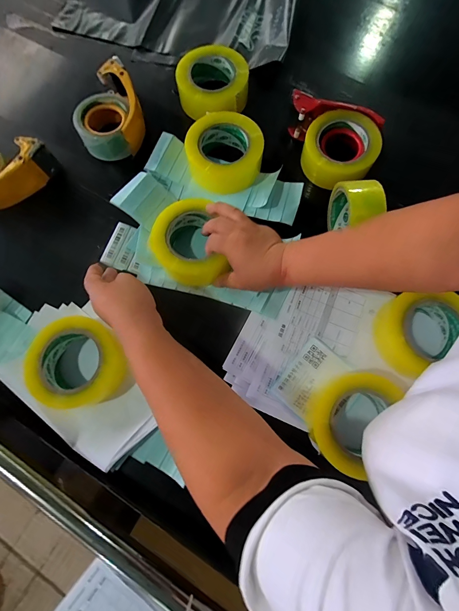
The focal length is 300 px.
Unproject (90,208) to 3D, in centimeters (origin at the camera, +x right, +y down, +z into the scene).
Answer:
(-24.9, -17.4, 54.1)

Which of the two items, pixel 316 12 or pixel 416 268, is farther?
pixel 316 12

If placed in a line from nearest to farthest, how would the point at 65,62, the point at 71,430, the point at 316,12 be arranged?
the point at 71,430, the point at 65,62, the point at 316,12

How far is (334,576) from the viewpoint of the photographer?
17.1 centimetres

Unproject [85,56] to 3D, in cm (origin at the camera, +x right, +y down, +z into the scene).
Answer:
(-30.2, -52.0, 62.8)

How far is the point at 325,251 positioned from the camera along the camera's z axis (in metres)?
0.357

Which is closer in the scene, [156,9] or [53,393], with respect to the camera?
[53,393]

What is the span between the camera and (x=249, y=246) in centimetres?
41.3

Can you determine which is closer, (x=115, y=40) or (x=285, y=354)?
(x=285, y=354)

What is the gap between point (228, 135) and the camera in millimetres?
546

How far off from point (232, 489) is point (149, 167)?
0.510 metres

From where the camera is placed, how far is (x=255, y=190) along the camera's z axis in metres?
0.543

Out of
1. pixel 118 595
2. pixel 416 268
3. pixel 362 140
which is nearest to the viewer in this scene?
pixel 416 268

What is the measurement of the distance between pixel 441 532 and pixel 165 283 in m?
0.427

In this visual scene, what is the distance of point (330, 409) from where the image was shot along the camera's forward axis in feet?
1.317

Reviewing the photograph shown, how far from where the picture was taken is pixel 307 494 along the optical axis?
0.748 feet

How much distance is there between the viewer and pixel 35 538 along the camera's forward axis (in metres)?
0.381

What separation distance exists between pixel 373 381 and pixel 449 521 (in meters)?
0.236

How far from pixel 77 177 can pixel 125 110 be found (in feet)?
0.484

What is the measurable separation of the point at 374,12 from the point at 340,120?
0.441 m

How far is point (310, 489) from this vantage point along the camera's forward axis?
233mm

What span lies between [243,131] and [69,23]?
50.4cm

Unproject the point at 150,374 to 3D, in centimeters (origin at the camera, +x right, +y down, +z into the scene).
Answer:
(-8.1, 7.2, 31.0)
